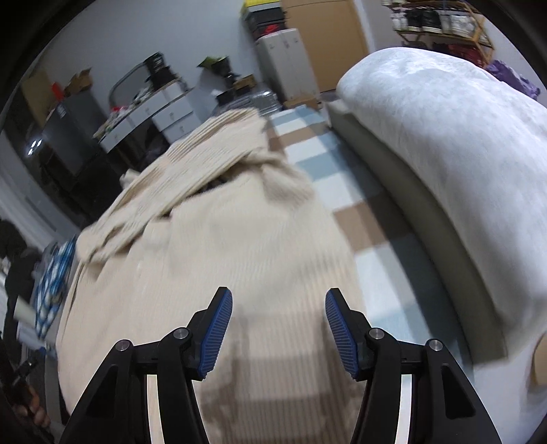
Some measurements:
Tell me how far into the scene the white blanket near [445, 129] sits, measured from the camera. 81 mm.
what is distance of the surface at [295, 82] to the camera 1129 mm.
Guess how far the surface at [434, 262] is from the lens. 135 mm.
What is the distance between the camera and the surface at [236, 78]? 1258 mm.
How big is the depth gap between the surface at [226, 62] and the checked mat near [345, 192]? 901 mm.
Compute the norm of the vector from the white blanket near [445, 129] to the checked mat near [345, 192]. 147 mm.
Of the two, the surface at [148, 262] and the surface at [276, 235], which is closest to the camera? The surface at [276, 235].
